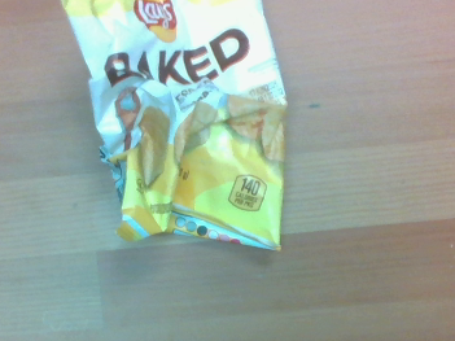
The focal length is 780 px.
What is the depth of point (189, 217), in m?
0.41
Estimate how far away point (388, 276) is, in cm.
42.3
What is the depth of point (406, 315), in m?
0.42
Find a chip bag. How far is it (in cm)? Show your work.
Location: (186, 84)
Endpoints: (95, 115), (284, 115)
Size in pixels = 284 - 95 = 189 px
Real size ≈ 10.0 cm
Distance from the camera = focal length * real size / size in pixels = 780 * 10.0 / 189 = 41.3 cm
